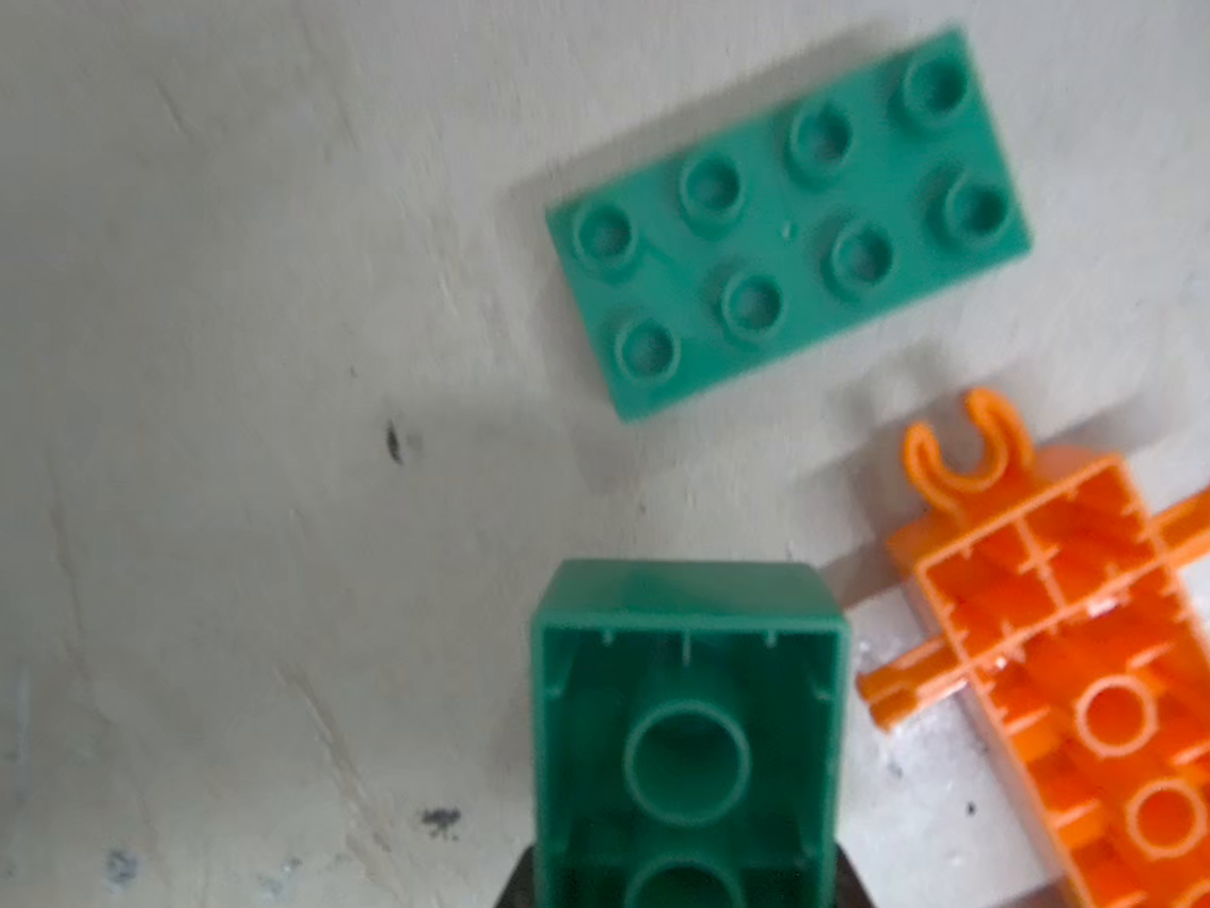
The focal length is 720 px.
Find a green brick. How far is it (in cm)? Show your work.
Position in the image: (847, 202)
Edge pixels: (581, 315), (996, 137)
Size in the image = √((996 - 581)² + (315 - 137)²) = 452 px
True size ≈ 6.3 cm
Depth = focal length × true size / size in the image = 720 × 6.3 / 452 = 10.0 cm
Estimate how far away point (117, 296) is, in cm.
12.8
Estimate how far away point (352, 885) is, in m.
0.135
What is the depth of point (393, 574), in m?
0.129
